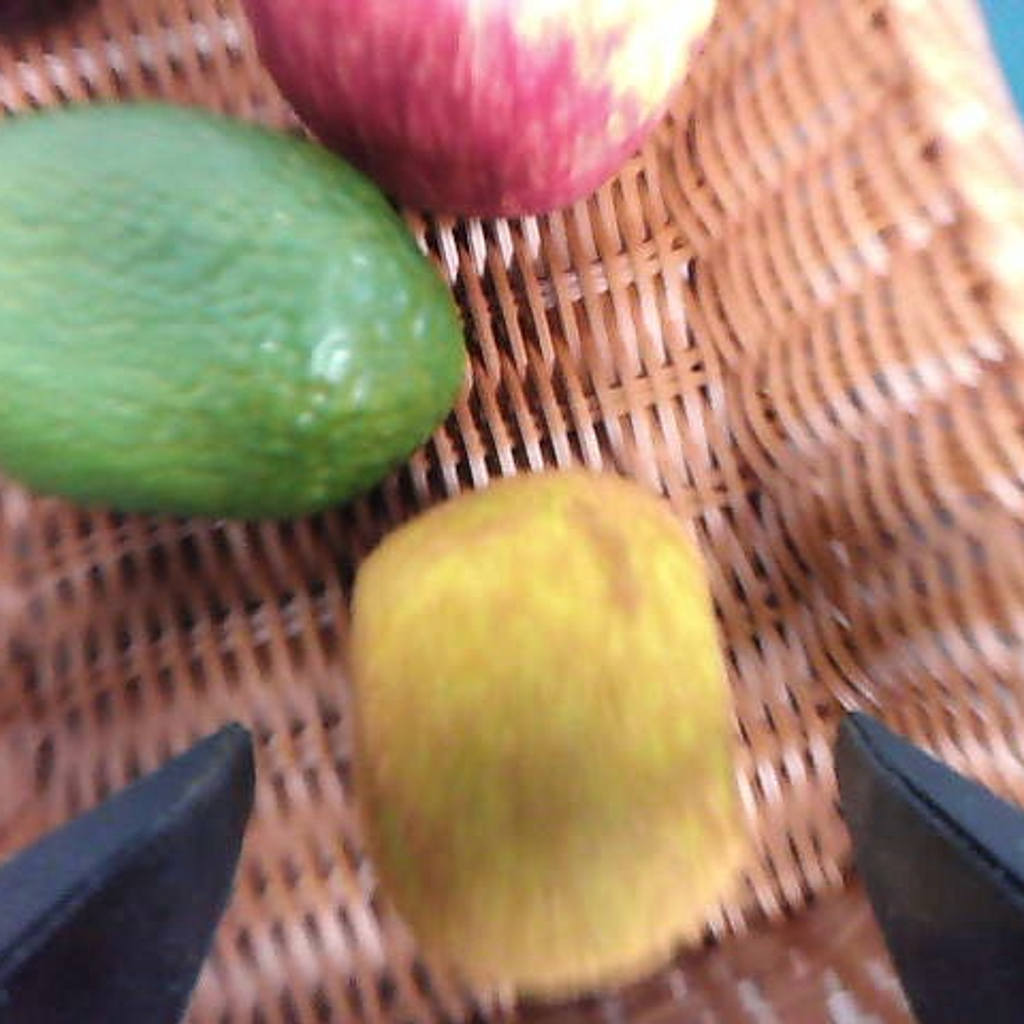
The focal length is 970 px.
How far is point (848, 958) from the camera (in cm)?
15.4
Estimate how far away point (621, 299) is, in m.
0.182
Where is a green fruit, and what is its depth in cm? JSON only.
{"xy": [161, 310], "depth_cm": 12.2}
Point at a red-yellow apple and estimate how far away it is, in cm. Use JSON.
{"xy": [472, 88], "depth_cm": 12.8}
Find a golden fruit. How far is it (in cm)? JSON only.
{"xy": [545, 737], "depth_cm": 12.2}
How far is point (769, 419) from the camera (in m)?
0.172
